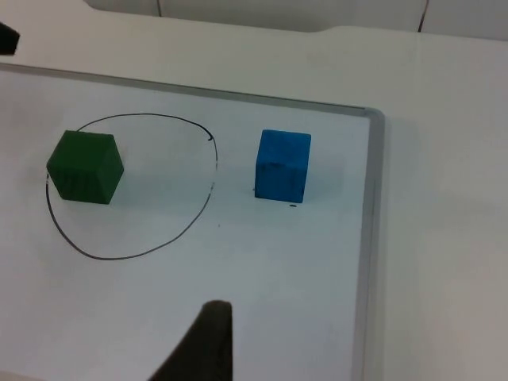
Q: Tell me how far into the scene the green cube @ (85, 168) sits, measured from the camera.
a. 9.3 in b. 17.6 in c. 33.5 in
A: b.
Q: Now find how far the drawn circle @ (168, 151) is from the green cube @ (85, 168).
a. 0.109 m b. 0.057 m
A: a.
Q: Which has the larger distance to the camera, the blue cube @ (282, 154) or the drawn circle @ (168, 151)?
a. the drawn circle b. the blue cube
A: a.
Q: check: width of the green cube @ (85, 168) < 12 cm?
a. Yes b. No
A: a.
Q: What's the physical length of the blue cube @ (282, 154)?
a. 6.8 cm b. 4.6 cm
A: a.
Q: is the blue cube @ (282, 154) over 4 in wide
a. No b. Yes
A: a.
